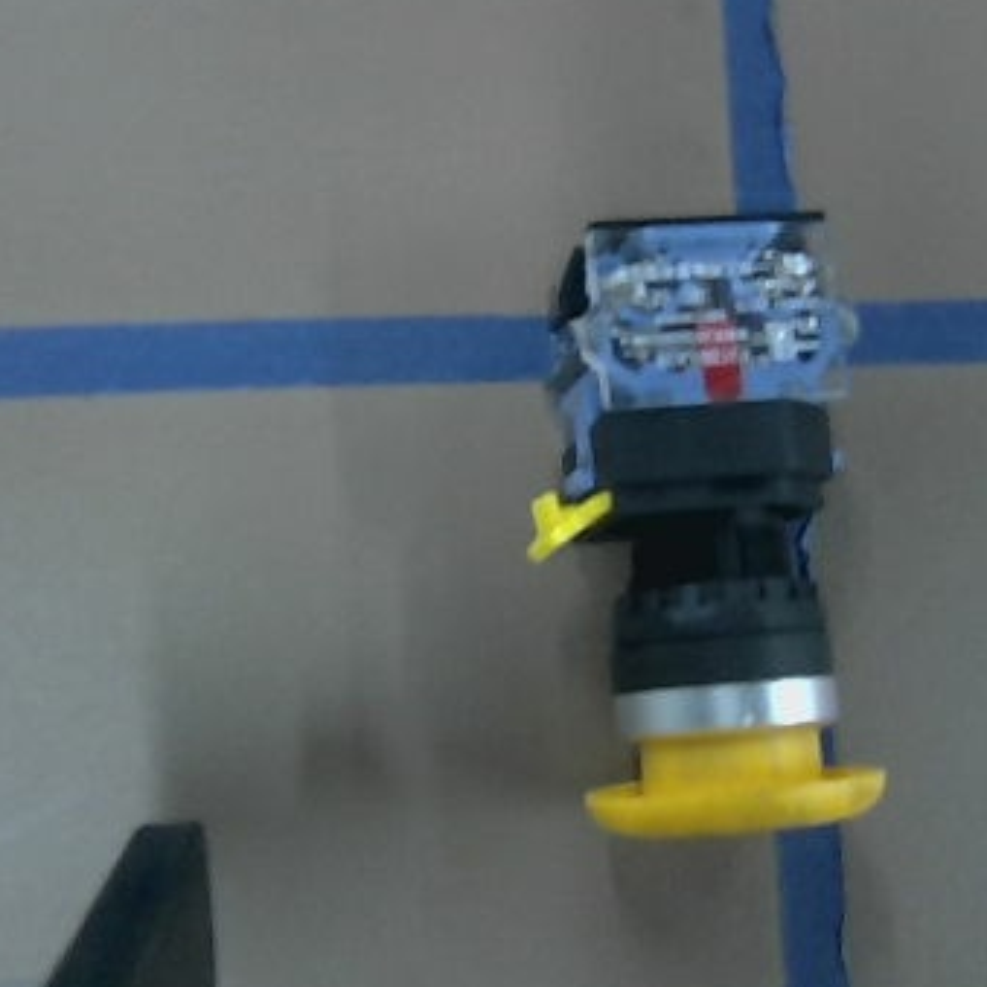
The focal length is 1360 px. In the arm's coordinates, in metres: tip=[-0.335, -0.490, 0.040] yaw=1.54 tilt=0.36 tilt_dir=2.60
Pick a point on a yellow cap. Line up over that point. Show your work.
Yellow cap: pixel (717, 781)
Where the gripper would land: (547, 835)
Offset right in the picture ≈ 0.017 m
Offset up in the picture ≈ 0.010 m
Picture right, in the arm's axes = (cos(yaw), sin(yaw)) = (cos(1.54), sin(1.54)) = (0.031, 1.000)
Picture up, in the arm's axes = (-sin(yaw), cos(yaw)) = (-1.000, 0.031)
Move = offset right × picture right + offset up × picture up = 0.017 × (0.031, 1.000) + 0.010 × (-1.000, 0.031) = (-0.009, 0.017) m
Target = tip + move = (-0.335, -0.490) + (-0.009, 0.017) = (-0.344, -0.473) m
Length of the move = √((-0.009)² + 0.017²) = 0.019 m
Lined up already (within 0.02 m)? 0.019 < 0.02, so yes
